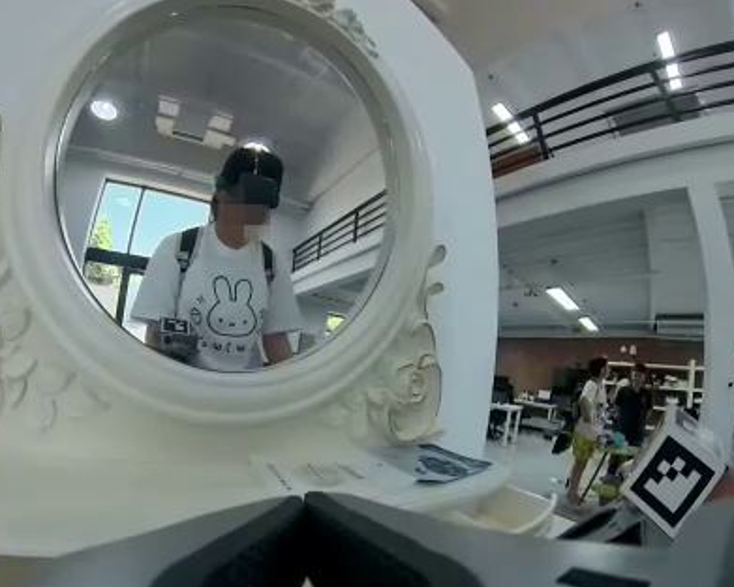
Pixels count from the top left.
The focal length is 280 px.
foreground pick, the spot at (421,297) vs the spot at (77,383) = spot at (77,383)
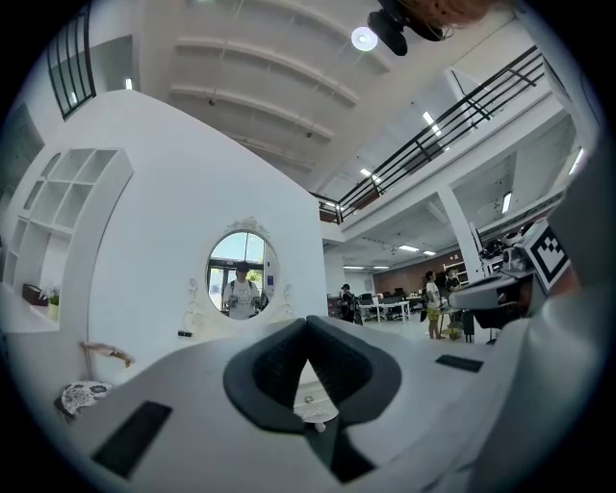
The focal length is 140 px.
foreground pick, the spot at (300,225) vs the spot at (350,176) = spot at (300,225)
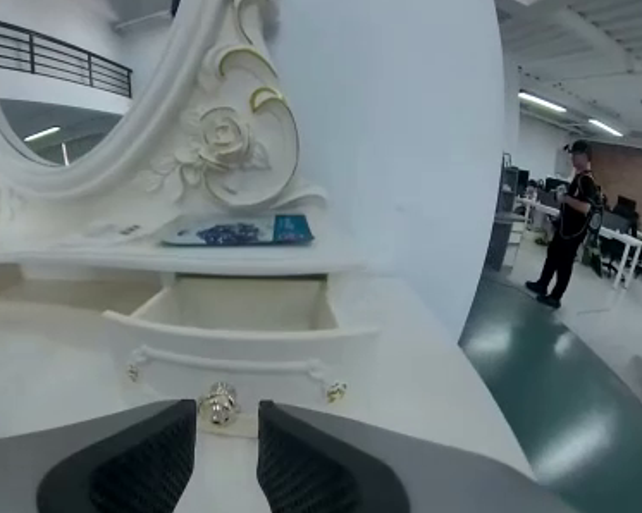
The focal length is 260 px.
foreground pick, the spot at (119,171) vs the spot at (364,219) = spot at (119,171)
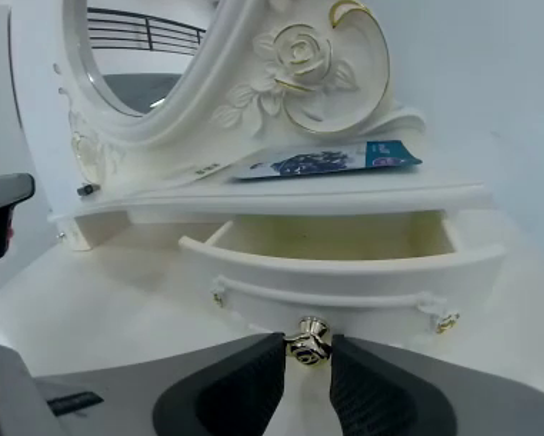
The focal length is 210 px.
foreground pick, the spot at (253,140) vs the spot at (459,349) = spot at (459,349)
